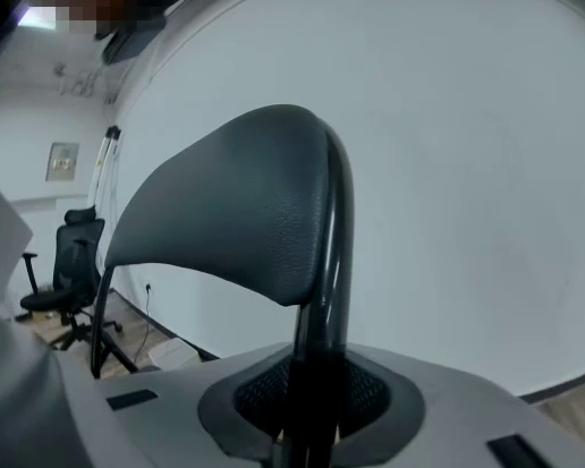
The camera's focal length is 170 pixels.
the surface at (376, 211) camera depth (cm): 34.5
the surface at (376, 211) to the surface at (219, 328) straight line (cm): 69.7
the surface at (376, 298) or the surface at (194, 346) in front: surface at (376, 298)
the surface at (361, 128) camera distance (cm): 34.6
